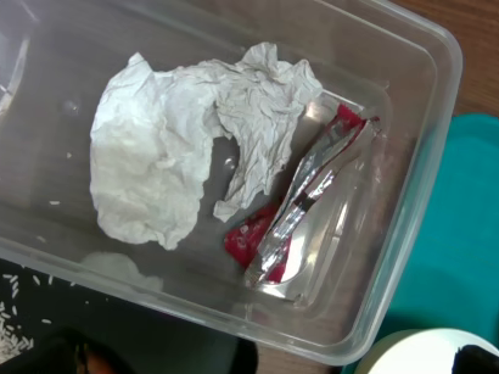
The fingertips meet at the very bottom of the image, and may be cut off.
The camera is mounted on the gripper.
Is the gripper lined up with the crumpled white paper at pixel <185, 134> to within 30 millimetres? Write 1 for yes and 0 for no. 0
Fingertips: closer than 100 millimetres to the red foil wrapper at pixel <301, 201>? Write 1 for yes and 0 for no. 0
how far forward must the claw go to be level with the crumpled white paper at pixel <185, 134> 0.195 metres
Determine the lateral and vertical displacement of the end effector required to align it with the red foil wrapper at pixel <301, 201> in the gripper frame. right by 0.025 metres, down by 0.035 metres
